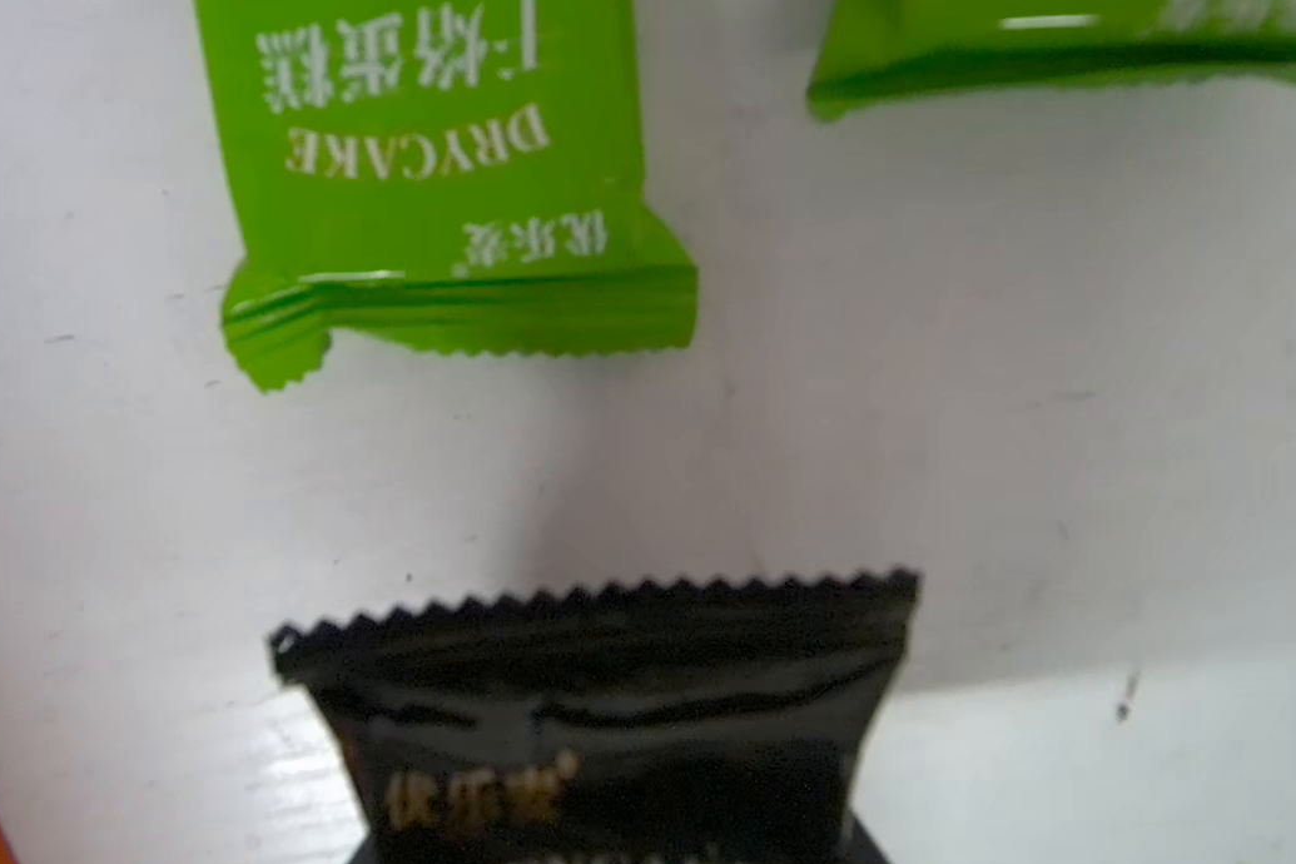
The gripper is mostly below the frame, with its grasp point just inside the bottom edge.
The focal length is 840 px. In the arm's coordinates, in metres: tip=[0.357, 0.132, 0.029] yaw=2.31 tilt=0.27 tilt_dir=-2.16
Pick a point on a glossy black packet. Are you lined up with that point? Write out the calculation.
Glossy black packet: at (611, 828)
Spot straight below the gripper: (609, 843)
Offset right in the picture ~ 0.003 m
Offset up in the picture ~ 0.021 m
Picture right, in the arm's axes = (cos(yaw), sin(yaw)) = (cos(2.31), sin(2.31)) = (-0.674, 0.739)
Picture up, in the arm's axes = (-sin(yaw), cos(yaw)) = (-0.739, -0.674)
Move = offset right * picture right + offset up * picture up = 0.003 * (-0.674, 0.739) + 0.021 * (-0.739, -0.674) = (-0.018, -0.012) m
New position = tip + move = (0.357, 0.132) + (-0.018, -0.012) = (0.339, 0.120) m
Length of the move = sqrt((-0.018)**2 + (-0.012)**2) = 0.022 m
Lined up (within 0.02 m)? 0.022 >= 0.02, so no
